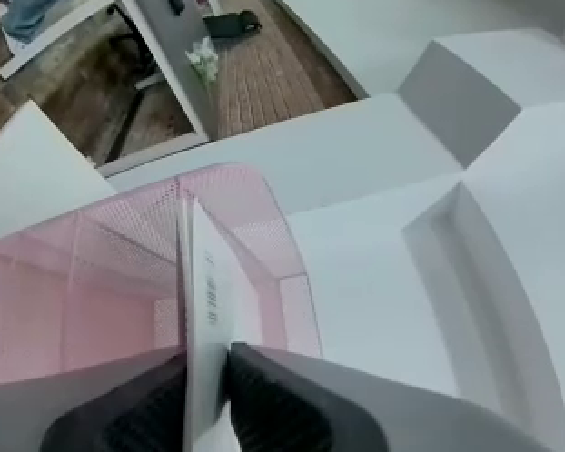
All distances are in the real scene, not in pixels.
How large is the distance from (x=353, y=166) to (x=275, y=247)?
1.707 feet

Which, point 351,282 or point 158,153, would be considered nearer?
point 351,282

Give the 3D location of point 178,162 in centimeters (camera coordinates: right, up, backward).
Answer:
(-37.2, 23.3, -93.0)

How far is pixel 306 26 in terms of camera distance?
5.397ft

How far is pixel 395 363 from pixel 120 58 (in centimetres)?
255.9

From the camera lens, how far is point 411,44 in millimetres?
1188

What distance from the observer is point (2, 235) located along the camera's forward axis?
196 millimetres

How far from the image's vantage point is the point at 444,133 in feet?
2.389

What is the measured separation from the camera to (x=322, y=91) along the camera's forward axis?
1344 mm

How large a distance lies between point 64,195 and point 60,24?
0.920 m

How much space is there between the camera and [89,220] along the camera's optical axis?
154 millimetres

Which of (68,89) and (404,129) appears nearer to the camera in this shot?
(404,129)

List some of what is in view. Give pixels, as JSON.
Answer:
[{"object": "notebook", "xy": [206, 294]}, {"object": "organizer", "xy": [40, 294]}]

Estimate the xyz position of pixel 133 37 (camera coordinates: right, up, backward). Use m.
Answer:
(-1.204, 1.625, -1.793)

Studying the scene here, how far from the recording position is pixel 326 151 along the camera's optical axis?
802 millimetres

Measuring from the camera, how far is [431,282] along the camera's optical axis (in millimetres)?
725

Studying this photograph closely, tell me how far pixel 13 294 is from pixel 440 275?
0.869 m

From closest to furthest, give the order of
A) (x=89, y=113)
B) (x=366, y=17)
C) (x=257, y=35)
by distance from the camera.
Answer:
(x=89, y=113), (x=366, y=17), (x=257, y=35)
